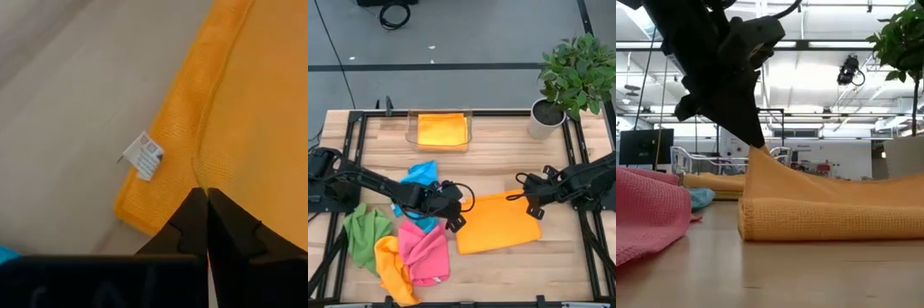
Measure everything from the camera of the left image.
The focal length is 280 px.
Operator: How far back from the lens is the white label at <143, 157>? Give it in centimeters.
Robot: 17.8 centimeters
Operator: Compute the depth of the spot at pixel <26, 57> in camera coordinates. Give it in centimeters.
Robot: 19.6 centimeters
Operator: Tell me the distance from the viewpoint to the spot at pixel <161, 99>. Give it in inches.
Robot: 7.6 inches
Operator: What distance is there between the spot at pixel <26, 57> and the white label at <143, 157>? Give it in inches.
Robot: 4.1 inches
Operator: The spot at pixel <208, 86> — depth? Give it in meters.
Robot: 0.189 meters
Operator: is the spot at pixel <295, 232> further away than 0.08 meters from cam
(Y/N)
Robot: Y
